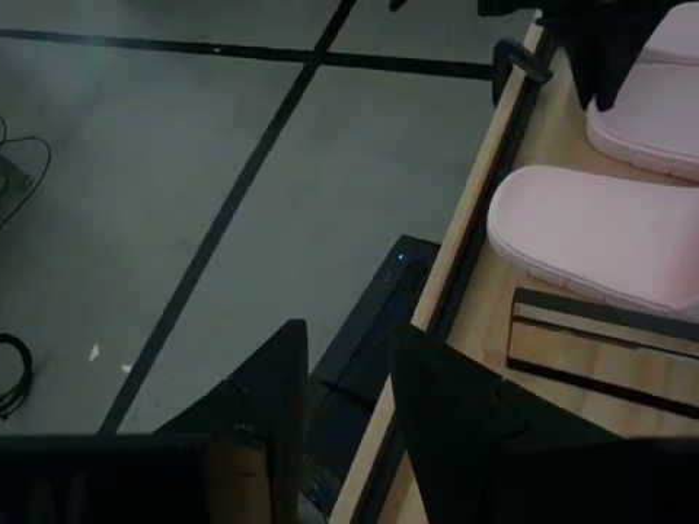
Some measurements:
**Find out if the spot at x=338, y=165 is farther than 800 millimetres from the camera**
yes

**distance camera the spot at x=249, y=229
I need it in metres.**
1.658

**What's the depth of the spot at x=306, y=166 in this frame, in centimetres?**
171.6

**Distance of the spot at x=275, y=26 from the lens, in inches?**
84.5

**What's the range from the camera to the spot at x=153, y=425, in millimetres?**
1403

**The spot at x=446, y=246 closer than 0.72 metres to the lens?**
yes

